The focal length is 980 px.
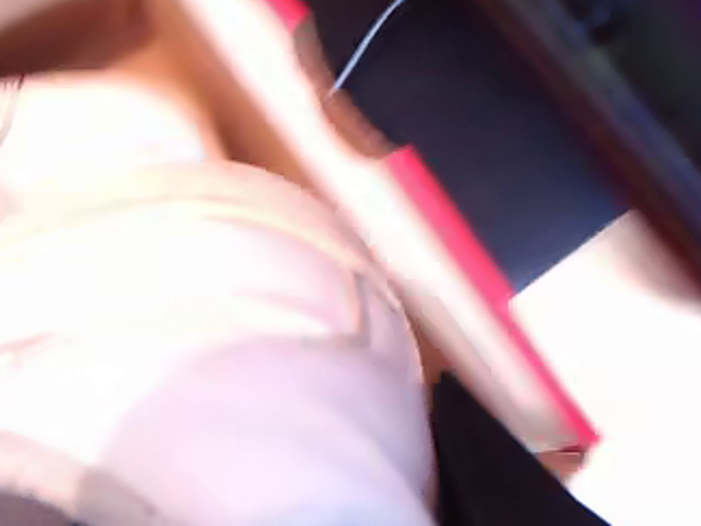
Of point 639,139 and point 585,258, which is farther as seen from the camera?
point 585,258

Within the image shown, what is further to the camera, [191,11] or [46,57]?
[46,57]

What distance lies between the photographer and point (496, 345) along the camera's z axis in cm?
24.3

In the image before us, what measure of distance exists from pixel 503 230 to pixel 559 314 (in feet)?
0.12

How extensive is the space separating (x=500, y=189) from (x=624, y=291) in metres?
0.06

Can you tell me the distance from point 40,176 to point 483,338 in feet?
0.46

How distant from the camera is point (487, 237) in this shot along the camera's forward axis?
364 mm

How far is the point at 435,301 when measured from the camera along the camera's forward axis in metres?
0.26

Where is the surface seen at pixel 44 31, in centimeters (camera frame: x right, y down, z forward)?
(-10.1, -7.7, 32.4)

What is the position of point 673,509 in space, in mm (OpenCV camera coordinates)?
(115, 87, 355)

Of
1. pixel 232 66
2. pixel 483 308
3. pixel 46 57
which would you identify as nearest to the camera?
pixel 483 308

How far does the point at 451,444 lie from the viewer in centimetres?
10.9

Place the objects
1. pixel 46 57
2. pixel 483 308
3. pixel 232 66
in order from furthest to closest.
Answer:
pixel 46 57 → pixel 232 66 → pixel 483 308

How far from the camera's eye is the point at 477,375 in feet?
0.86

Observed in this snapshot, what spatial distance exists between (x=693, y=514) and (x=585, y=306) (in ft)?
0.27

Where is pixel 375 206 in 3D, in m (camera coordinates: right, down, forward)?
(0.007, -0.015, 0.257)

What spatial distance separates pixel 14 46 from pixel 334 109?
4.98 inches

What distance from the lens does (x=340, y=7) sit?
379 millimetres

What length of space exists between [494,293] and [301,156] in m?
0.07

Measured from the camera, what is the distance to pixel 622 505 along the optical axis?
351 mm

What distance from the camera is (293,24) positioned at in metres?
0.25

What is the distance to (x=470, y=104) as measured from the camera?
14.92 inches

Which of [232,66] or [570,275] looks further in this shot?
[570,275]
